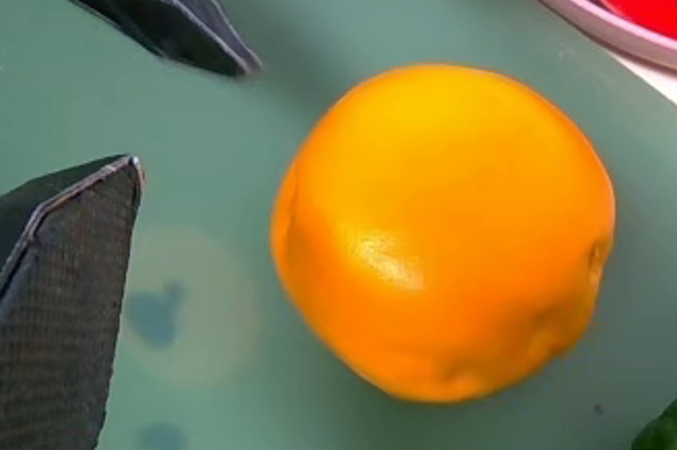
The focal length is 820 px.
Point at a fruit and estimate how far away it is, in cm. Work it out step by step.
Pixel: (440, 232)
Edges: (327, 111), (564, 348)
Size in the image = √((564 - 327)² + (348 - 111)²) = 335 px
Real size ≈ 6.7 cm
Distance from the camera = focal length × real size / size in the image = 820 × 6.7 / 335 = 16.4 cm
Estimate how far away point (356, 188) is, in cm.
15.4
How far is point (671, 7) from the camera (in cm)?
24.8
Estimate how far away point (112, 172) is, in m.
0.091
